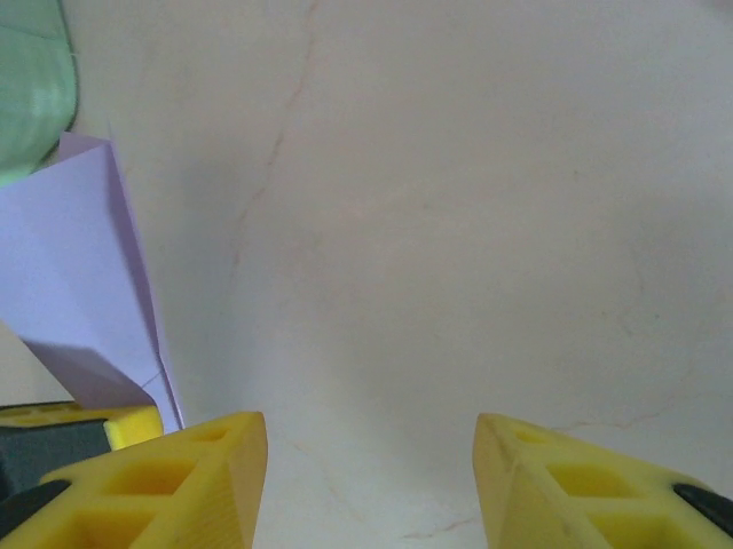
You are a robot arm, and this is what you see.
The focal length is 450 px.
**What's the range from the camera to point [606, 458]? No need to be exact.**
7cm

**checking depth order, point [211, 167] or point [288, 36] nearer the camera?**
point [288, 36]

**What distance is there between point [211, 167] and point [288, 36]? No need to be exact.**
8cm

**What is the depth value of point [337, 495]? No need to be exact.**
20cm

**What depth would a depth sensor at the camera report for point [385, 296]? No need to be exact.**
18cm

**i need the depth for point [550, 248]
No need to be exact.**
15cm

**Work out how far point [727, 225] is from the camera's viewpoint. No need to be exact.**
12cm

